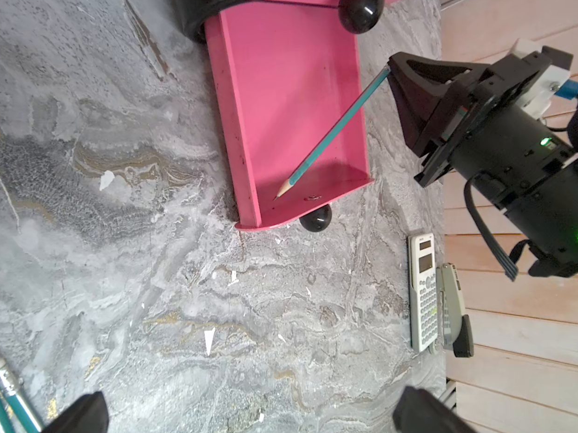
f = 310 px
Question: From the wrist cam's point of view, where is the teal pencil relative to the gripper's aim, horizontally and vertically?
(A) 6.5 cm to the right, 3.6 cm up (B) 6.5 cm to the left, 3.6 cm down (C) 6.5 cm to the left, 3.6 cm up (D) 6.5 cm to the right, 3.6 cm down
Answer: (A)

Question: how far forward along the gripper's pointing direction is the teal pencil relative to the finger tips
(A) 40.4 cm (B) 19.7 cm (C) 9.6 cm
Answer: (B)

